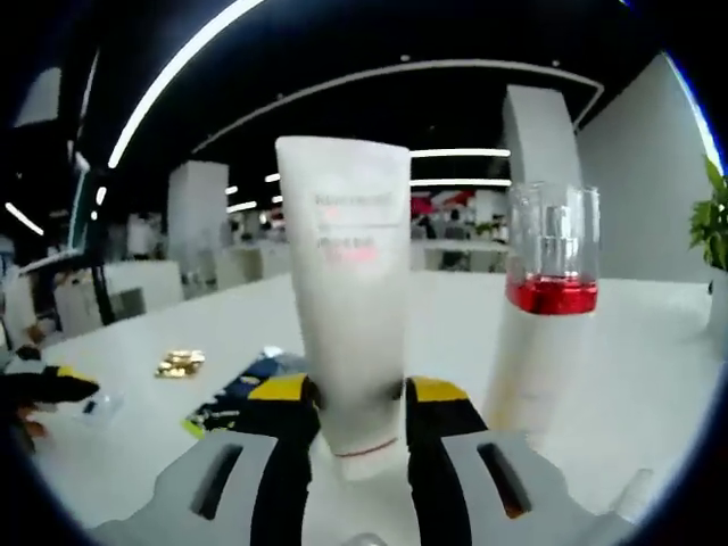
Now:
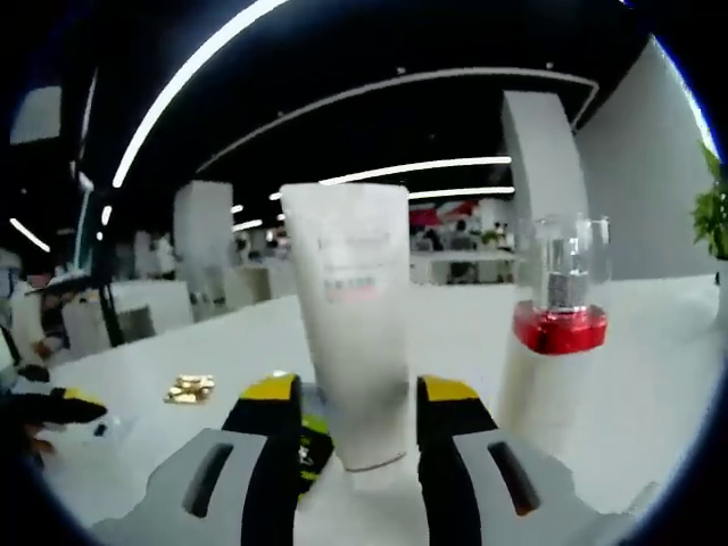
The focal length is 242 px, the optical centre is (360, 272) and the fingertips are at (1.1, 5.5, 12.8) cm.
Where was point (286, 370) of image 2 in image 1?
[277, 346]
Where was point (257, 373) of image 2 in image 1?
[248, 350]
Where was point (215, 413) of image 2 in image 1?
[205, 387]
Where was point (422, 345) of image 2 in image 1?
[415, 327]
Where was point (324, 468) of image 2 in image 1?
[312, 449]
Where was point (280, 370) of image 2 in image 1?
[271, 346]
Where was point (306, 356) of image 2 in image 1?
[297, 328]
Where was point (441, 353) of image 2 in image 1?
[433, 335]
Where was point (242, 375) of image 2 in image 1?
[233, 351]
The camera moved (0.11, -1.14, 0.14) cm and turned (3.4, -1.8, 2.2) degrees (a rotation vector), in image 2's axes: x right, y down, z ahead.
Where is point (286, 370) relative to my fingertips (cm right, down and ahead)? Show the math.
In image 1: (277, 346)
Lens distortion: small
Corrected for the turn = (277, 346) rotated by (-3.4, 1.8, -2.2) degrees = (287, 364)
Shift in y = 364 - 370 = -6 px, too small to triangulate
Depth: about 31.6 cm
Right of the camera: about -10.8 cm
Down from the camera: about 14.1 cm
From the fingertips = (right, down, depth) - fingertips = (-10.8, 14.1, 31.6) - (1.1, 5.5, 12.8) = (-11.9, 8.6, 18.8) cm
Is that point where the fingertips would close? no
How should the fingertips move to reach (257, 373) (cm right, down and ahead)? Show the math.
In image 1: (248, 350)
Lens distortion: too large to triangulate
Depth: about 30.3 cm
Right of the camera: about -14.8 cm
Down from the camera: about 14.6 cm
From the fingertips = (right, down, depth) - fingertips = (-14.8, 14.6, 30.3) - (1.1, 5.5, 12.8) = (-15.9, 9.1, 17.5) cm
Is that point where the fingertips would close? no
